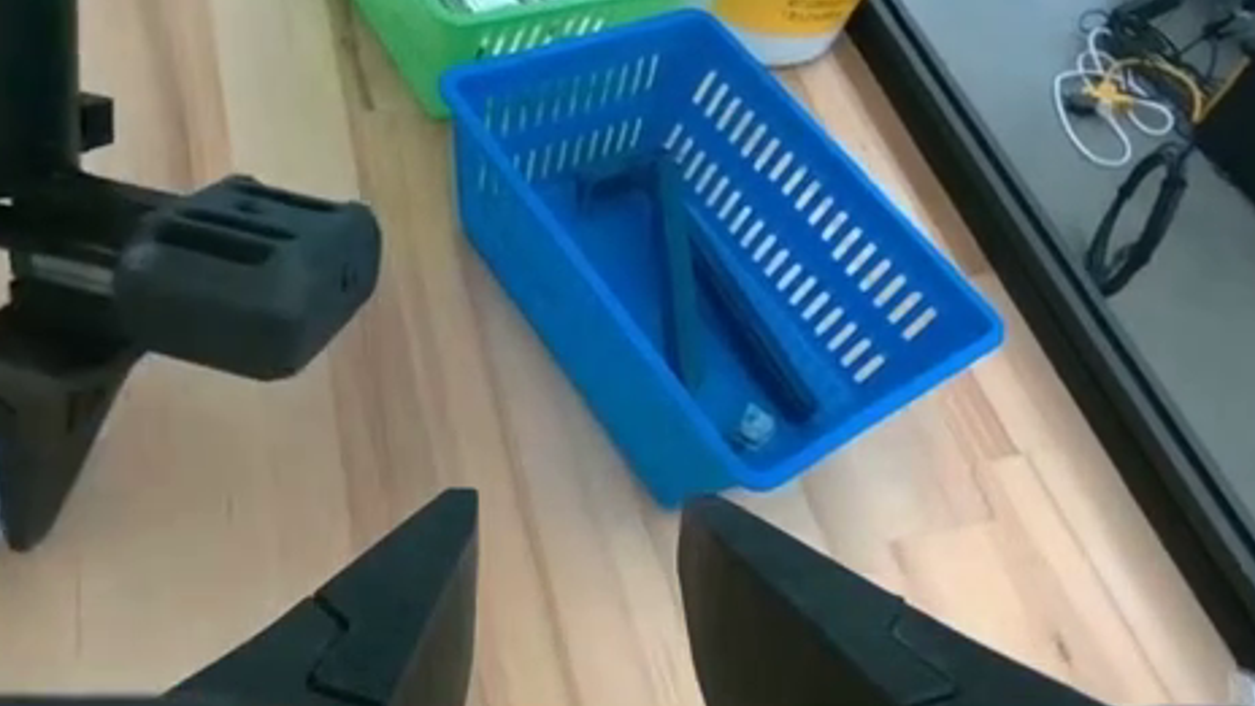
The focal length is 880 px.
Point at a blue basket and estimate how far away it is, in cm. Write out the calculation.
Pixel: (645, 93)
Endpoints: (543, 337), (824, 136)
Size in the image = √((824 − 543)² + (337 − 136)²) = 345 px
Physical size ≈ 11.4 cm
Depth = focal length × physical size ÷ size in the image = 880 × 11.4 ÷ 345 = 29.1 cm
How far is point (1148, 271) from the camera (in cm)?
169.1
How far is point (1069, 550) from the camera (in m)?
0.292
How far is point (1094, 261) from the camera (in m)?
1.650
